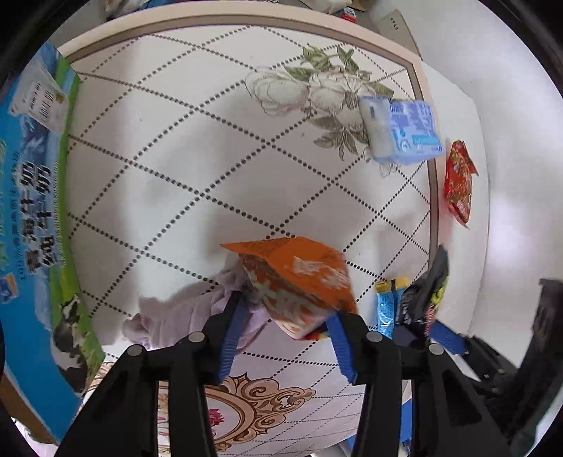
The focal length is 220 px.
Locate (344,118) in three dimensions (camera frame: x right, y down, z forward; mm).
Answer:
(55, -108, 165)

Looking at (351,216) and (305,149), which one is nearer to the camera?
(305,149)

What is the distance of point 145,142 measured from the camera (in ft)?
0.390

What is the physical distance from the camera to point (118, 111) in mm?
105

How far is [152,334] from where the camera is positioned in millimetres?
129

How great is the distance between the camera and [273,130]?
0.486ft

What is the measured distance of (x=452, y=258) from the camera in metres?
0.265

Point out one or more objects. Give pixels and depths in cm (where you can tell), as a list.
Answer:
- red snack bag [459, 179]: 20.9 cm
- pale lilac cloth [183, 312]: 13.5 cm
- orange snack bag [299, 277]
- blue tissue pack [401, 129]: 15.5 cm

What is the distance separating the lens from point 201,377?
0.059 meters

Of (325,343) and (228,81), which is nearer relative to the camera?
(228,81)

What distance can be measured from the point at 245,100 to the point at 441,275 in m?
0.211

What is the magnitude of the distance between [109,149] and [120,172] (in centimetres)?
2.2

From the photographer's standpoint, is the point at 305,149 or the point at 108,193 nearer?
the point at 108,193

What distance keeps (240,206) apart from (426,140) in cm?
18.9

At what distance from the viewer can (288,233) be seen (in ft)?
0.542

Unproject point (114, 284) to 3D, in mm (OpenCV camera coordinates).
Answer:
(-128, 35, 125)

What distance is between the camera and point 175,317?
0.436ft
